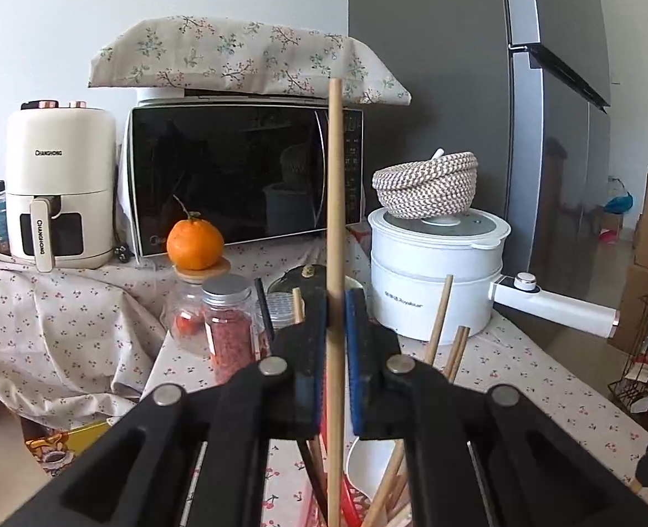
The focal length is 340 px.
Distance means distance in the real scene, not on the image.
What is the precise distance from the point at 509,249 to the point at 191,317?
584 mm

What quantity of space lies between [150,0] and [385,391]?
0.951m

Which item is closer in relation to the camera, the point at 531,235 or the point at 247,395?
the point at 247,395

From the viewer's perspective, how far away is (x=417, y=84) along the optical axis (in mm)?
702

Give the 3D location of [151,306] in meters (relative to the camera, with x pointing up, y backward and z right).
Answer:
(-0.085, -0.553, -0.307)

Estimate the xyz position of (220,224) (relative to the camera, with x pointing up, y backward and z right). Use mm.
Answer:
(63, -560, -176)

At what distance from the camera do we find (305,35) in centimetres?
50.0

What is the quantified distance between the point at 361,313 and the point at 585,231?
107.2 cm

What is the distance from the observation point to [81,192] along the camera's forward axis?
463mm

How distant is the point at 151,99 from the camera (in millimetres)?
429

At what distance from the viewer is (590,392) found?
1.113 ft

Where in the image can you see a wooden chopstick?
(333, 253)

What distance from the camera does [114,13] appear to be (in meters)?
0.544

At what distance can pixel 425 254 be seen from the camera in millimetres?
445

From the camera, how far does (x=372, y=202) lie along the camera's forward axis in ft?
2.416

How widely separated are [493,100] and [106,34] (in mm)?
901

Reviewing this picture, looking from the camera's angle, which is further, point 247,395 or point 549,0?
point 549,0
